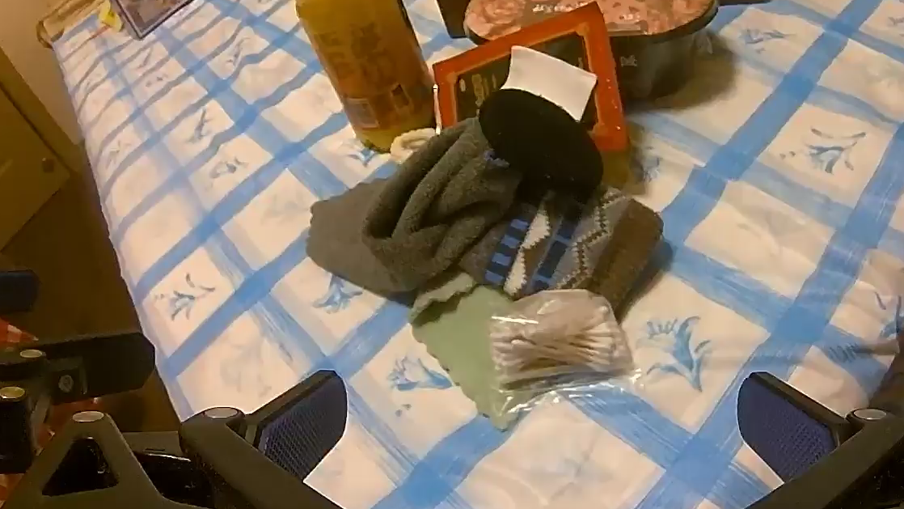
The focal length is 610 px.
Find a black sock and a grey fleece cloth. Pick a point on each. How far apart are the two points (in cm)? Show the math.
Black sock: at (540, 142), depth: about 37.6 cm
Grey fleece cloth: at (423, 215), depth: about 39.1 cm
Offset in the image plane: about 8.9 cm
Depth offset = 39.1 - 37.6 = 1.5 cm
Total distance = sqrt(offset in the image plane^2 + depth offset^2) = sqrt(8.9^2 + 1.5^2) = 9.0 cm
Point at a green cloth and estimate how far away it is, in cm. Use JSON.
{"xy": [463, 345], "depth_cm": 39.0}
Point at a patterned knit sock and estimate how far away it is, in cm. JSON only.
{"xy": [568, 239], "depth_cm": 38.4}
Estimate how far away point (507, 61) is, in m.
0.458
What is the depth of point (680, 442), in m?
0.327
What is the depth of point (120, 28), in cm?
97.4
